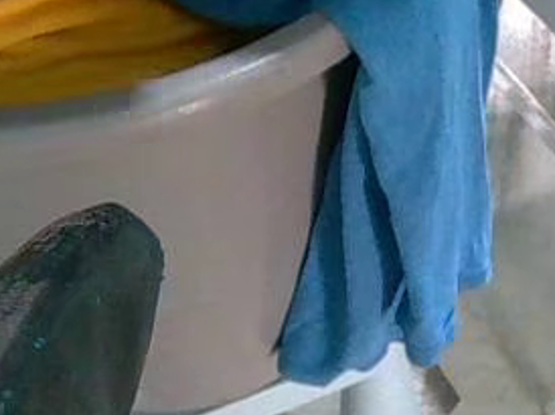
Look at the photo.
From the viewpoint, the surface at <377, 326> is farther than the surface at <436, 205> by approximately 69mm.
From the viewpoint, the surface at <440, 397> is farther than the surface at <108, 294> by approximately 711mm.
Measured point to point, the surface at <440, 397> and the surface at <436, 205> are 507mm apart.
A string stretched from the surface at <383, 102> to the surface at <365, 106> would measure 7mm.
